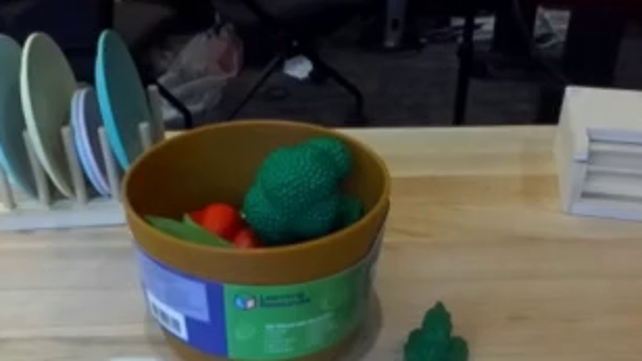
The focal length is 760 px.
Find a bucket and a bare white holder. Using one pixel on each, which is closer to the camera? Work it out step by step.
Bucket: at (257, 309), depth ≈ 36.4 cm
Bare white holder: at (21, 211), depth ≈ 53.5 cm
Comparison: 36.4 < 53.5
Closer to the camera: bucket
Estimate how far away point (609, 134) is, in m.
0.542
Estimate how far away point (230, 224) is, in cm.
42.2
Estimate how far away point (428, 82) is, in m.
3.020
